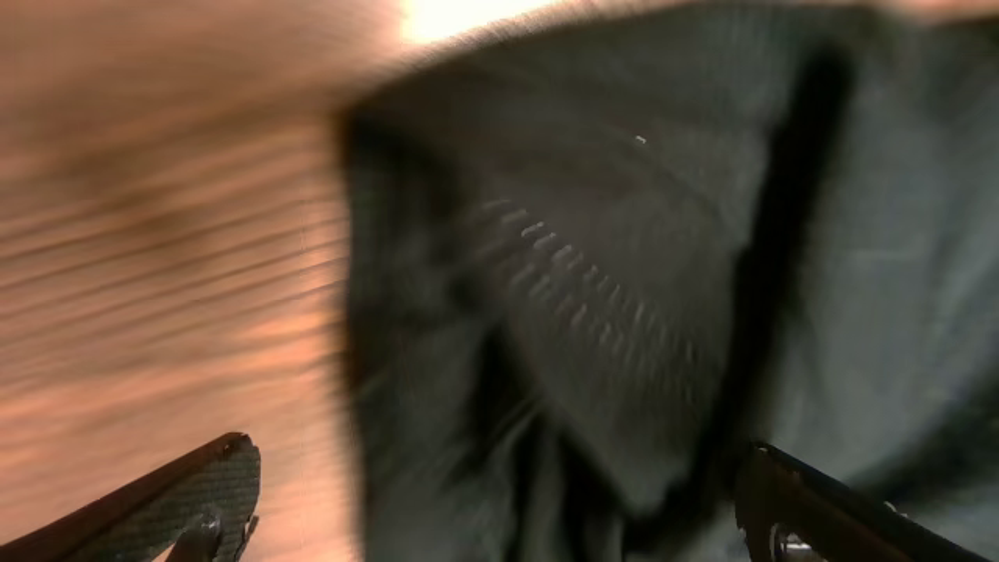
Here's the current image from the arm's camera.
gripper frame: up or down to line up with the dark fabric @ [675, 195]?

It's up.

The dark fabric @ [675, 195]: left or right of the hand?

It's right for the dark fabric @ [675, 195].

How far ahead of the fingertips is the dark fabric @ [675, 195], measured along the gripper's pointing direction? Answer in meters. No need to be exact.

0.07 m more.

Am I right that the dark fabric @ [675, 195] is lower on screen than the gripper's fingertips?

No.

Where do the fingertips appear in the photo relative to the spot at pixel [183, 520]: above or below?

In the photo, the fingertips are above the spot at pixel [183, 520].

